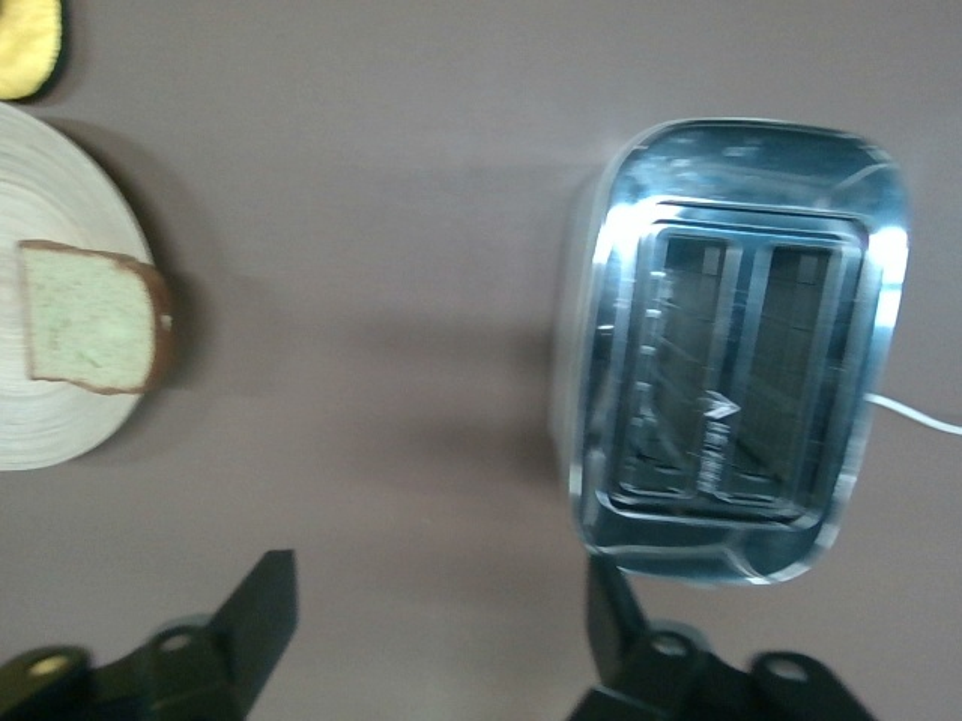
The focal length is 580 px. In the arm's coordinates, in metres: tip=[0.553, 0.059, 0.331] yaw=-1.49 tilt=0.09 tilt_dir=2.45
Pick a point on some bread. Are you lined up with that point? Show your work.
Bread: at (95, 304)
Going straight down, the gripper lands at: (493, 361)
Offset right in the picture ~ -0.309 m
Offset up in the picture ~ 0.054 m
Picture right, in the arm's axes = (cos(yaw), sin(yaw)) = (cos(-1.49), sin(-1.49)) = (0.081, -0.997)
Picture up, in the arm's axes = (-sin(yaw), cos(yaw)) = (0.997, 0.081)
Move = offset right * picture right + offset up * picture up = -0.309 * (0.081, -0.997) + 0.054 * (0.997, 0.081) = (0.029, 0.312) m
New position = tip + move = (0.553, 0.059) + (0.029, 0.312) = (0.582, 0.371) m
Distance to move = sqrt(0.029**2 + 0.312**2) = 0.313 m
Lined up (within 0.02 m)? 0.313 >= 0.02, so no
